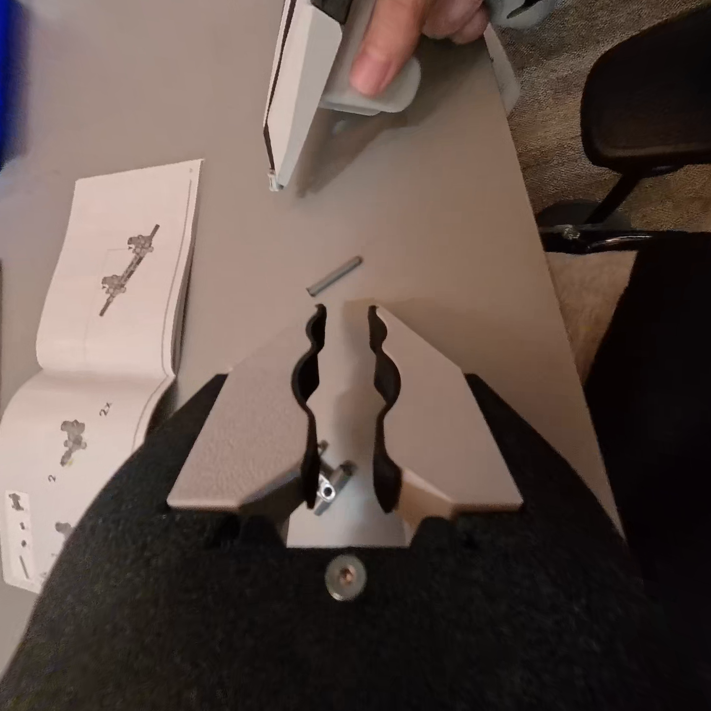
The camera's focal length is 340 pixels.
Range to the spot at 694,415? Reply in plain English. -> Roughly 13.6 cm from the viewpoint.
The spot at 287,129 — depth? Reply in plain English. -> The spot at 287,129 sits about 14.1 cm away.
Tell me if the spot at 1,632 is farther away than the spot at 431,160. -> Yes
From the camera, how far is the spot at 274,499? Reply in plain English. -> Looks like 6.7 cm.
